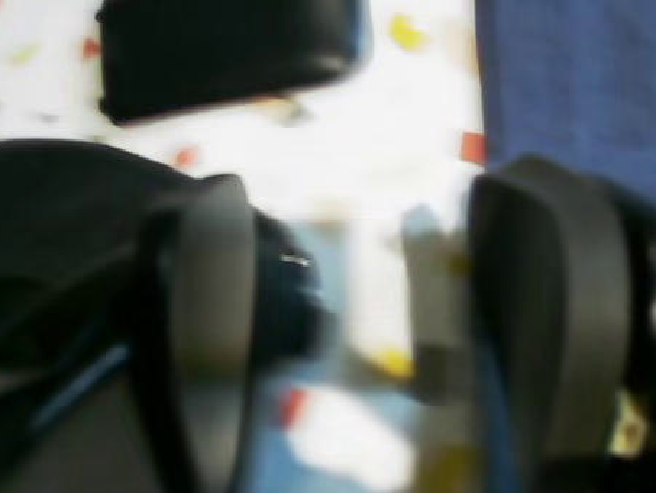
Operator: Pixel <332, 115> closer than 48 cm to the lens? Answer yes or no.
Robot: yes
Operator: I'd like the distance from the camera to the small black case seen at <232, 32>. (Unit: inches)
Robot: 8.4 in
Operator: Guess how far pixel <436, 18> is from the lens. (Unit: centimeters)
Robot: 19.8 cm
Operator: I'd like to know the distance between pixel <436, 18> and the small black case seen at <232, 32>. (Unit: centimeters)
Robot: 5.4 cm
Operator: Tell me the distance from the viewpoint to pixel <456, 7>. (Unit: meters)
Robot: 0.197 m
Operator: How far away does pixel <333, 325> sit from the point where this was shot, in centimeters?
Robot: 18.6 cm
